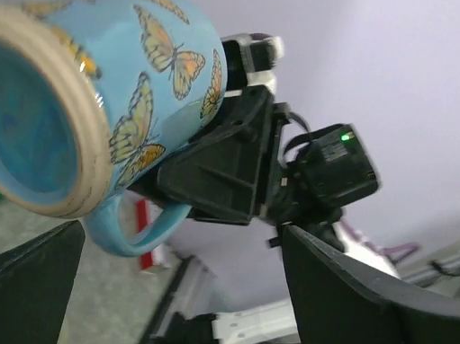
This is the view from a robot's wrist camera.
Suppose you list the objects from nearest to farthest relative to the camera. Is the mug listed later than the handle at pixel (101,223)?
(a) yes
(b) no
b
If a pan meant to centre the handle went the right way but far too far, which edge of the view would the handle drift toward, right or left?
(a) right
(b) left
a
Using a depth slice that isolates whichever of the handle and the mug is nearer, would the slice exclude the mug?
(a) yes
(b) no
b
